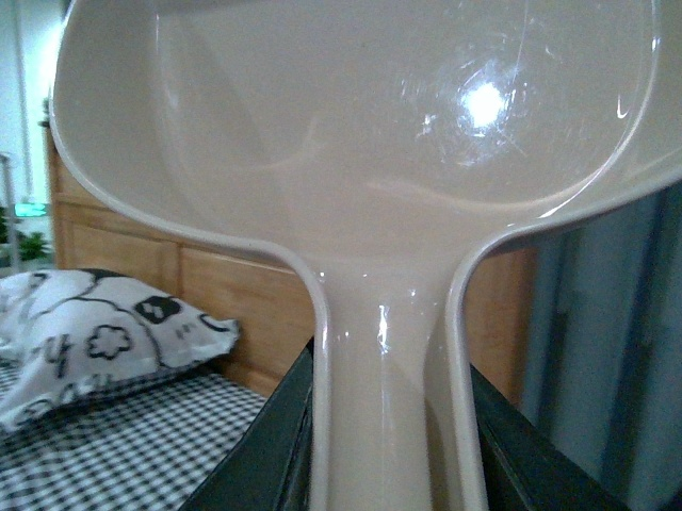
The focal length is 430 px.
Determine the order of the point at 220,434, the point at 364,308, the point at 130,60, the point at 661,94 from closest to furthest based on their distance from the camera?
1. the point at 364,308
2. the point at 661,94
3. the point at 130,60
4. the point at 220,434

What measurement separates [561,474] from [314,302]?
0.050m

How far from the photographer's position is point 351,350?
0.086 metres

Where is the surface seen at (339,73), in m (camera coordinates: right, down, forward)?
(-0.001, -0.076, 0.172)

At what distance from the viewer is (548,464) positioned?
6.5 centimetres

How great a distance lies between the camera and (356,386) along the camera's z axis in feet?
0.270

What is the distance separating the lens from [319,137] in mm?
171

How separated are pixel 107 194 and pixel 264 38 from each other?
10.5cm

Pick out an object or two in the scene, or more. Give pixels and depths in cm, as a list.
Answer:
- patterned pillow (97, 331): 69.8 cm
- pale beige dustpan (352, 128): 16.8 cm

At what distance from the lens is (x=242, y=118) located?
18.0 cm

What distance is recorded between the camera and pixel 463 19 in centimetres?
16.2

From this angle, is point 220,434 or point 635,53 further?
point 220,434

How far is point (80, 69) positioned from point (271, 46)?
0.074 meters

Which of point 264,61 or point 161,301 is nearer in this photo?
point 264,61

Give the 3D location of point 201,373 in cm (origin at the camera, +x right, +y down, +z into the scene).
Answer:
(-29.5, 23.7, 90.1)

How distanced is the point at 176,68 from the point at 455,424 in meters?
0.186

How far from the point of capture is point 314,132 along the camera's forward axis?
17.2 centimetres

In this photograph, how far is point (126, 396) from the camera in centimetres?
80.4
